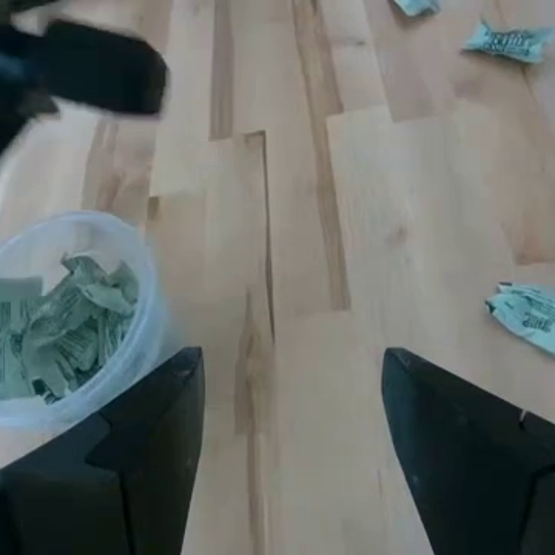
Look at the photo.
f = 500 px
If you faced the camera, which of your ears, right or left, would be nearer to the cup?
Answer: Right.
Could a small leftward step, from the camera's view, help line the gripper up with the cup?
Answer: Yes.
